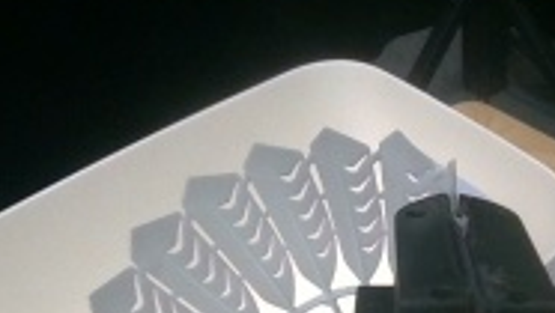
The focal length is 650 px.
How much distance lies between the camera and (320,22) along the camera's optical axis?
4.837 feet

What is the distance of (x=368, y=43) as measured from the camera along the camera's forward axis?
156.4cm

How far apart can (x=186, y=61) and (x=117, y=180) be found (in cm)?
106.7

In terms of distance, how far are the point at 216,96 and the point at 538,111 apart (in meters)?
0.768

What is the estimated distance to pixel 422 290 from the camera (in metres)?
0.080

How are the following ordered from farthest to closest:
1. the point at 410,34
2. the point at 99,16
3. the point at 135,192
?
the point at 410,34 > the point at 99,16 > the point at 135,192

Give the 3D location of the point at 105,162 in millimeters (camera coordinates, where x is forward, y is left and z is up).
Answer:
(322, 78, -4)

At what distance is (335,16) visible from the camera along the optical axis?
148.3cm

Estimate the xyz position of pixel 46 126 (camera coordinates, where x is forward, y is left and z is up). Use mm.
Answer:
(1302, 421, 51)

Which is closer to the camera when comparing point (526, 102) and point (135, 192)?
point (135, 192)

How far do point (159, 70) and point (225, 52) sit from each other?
14.0cm

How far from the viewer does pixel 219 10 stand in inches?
53.24

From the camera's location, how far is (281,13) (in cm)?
142.0

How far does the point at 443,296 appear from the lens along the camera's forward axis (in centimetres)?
7.9

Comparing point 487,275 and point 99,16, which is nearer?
point 487,275

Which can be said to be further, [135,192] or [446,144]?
[135,192]

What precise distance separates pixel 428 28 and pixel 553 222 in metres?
1.488

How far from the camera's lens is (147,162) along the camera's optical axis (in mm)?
332

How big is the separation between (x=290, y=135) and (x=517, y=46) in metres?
1.333

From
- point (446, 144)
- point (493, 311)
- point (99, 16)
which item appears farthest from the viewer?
point (99, 16)

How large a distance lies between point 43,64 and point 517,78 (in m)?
1.089

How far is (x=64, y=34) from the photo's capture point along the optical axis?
123.2 centimetres

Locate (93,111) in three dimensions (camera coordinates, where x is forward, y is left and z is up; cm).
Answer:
(133.5, 34.4, 8.2)
